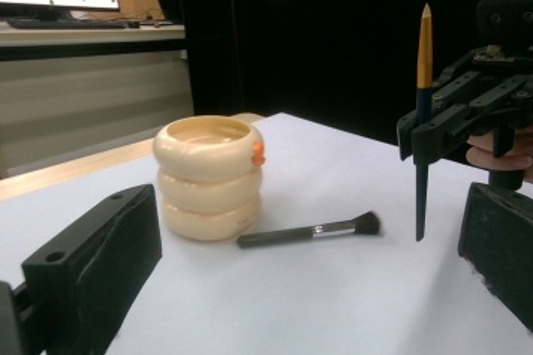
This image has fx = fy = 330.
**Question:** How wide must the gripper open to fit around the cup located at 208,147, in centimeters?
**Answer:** 9.6 centimeters.

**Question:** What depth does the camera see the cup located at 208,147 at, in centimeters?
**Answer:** 27.2 centimeters.

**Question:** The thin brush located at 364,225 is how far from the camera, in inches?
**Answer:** 13.1 inches.

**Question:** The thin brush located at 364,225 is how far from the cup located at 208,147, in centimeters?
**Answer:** 17.6 centimeters.

